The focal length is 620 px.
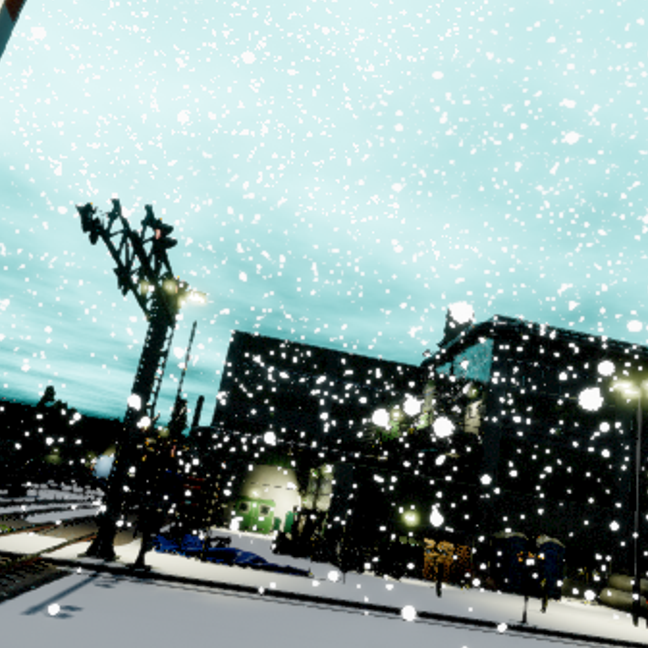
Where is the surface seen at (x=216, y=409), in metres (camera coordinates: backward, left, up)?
(-48.55, 8.10, -6.84)

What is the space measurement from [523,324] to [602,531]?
12.4 m

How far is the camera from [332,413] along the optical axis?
4972 cm

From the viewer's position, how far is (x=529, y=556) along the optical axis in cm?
1957

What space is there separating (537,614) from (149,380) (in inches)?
648

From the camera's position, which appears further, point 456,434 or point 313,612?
point 456,434

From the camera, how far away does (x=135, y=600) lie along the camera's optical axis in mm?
15022

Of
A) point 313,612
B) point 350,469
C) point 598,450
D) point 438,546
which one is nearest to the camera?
point 313,612

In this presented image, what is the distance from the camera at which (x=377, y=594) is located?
68.5 feet

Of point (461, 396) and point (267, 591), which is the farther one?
point (461, 396)

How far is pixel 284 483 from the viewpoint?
157ft

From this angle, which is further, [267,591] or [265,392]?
[265,392]

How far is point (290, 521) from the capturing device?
1847 inches

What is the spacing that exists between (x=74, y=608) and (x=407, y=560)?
20.8 meters

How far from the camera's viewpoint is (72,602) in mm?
13768

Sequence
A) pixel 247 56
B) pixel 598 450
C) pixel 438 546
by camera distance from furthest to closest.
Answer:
pixel 598 450, pixel 438 546, pixel 247 56

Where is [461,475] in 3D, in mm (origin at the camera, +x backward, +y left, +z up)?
(-37037, -8545, -9346)

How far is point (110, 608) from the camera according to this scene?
13761 mm

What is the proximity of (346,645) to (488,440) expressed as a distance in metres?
22.3

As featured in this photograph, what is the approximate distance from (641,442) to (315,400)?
92.1ft

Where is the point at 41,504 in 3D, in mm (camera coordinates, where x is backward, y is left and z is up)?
(-38618, 17000, -11106)

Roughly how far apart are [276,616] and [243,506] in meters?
32.3

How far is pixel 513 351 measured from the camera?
3583 cm
